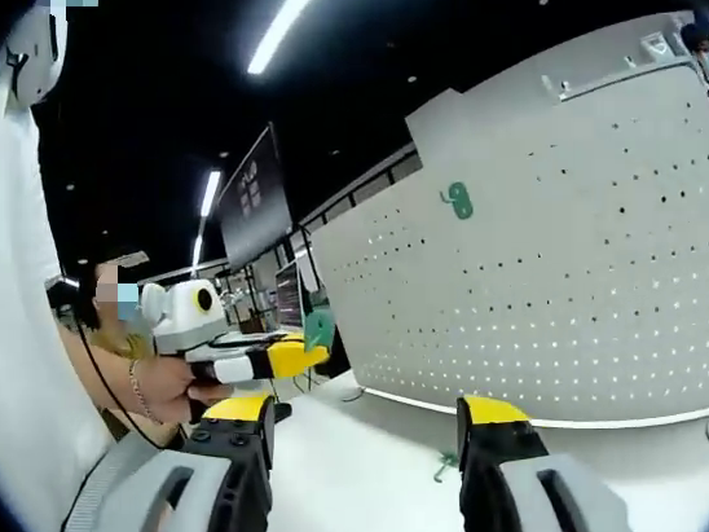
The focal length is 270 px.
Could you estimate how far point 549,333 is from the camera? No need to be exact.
About 25 centimeters.
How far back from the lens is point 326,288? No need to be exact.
About 59 centimeters.
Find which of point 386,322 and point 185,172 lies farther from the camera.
Point 185,172.
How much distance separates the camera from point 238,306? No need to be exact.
About 452 centimeters.
